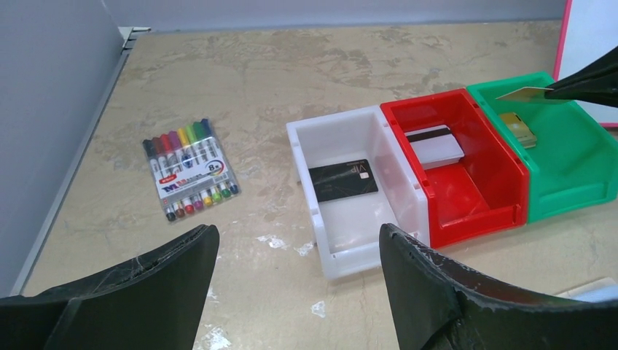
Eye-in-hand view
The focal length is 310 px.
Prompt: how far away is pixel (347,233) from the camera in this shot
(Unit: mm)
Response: 383 mm

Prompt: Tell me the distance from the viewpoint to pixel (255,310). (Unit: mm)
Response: 339 mm

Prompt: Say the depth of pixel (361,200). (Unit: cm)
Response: 40.5 cm

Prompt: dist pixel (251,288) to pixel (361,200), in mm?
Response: 170 mm

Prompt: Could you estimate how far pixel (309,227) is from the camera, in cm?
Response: 39.0 cm

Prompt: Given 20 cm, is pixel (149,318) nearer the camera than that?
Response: yes

